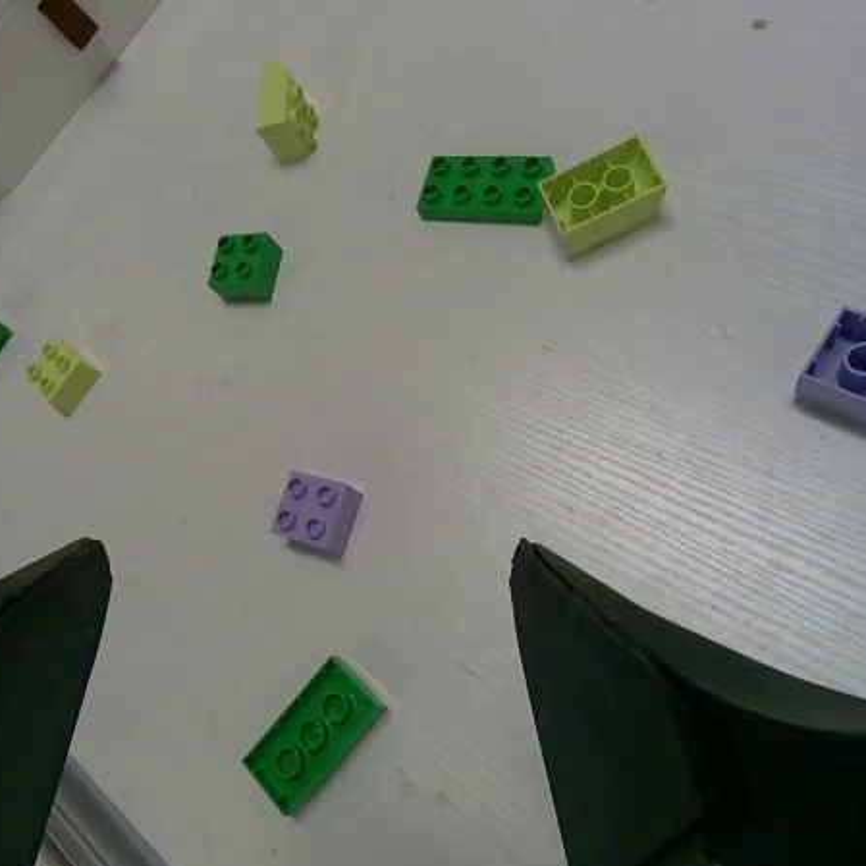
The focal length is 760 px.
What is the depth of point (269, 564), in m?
0.38
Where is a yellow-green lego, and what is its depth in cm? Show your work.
Position in the image: (614, 191)
Edges: (588, 161), (622, 232)
Size in pixels = √((622 - 588)² + (232 - 161)²) = 79 px
Real size ≈ 3.7 cm
Distance = focal length × real size / size in pixels = 760 × 3.7 / 79 = 35.6 cm
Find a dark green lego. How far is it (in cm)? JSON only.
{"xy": [463, 188], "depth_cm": 37.8}
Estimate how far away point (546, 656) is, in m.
0.13
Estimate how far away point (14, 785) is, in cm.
10.6
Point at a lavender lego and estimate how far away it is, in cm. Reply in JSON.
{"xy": [857, 375], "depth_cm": 26.8}
